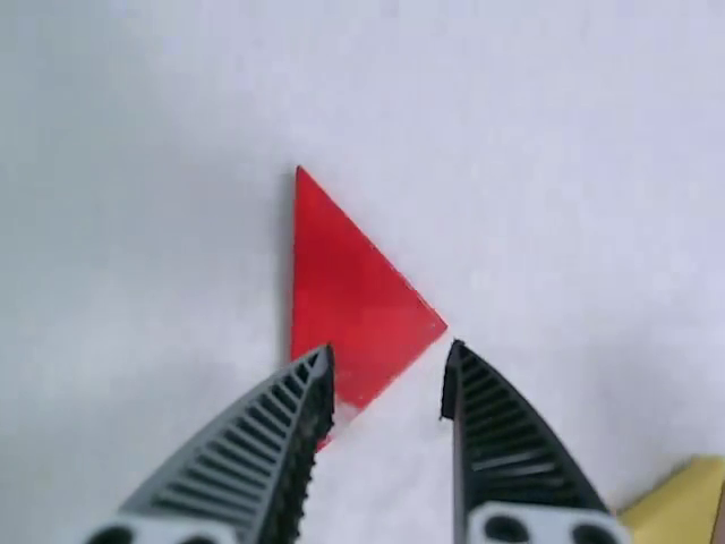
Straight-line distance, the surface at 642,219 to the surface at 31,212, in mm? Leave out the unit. 191
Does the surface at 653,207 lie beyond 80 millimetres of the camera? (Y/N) Y
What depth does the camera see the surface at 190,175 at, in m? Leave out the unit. 0.16
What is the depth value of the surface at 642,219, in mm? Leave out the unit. 166
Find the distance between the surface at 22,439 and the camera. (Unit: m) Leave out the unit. 0.16
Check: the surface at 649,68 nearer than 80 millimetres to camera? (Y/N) N
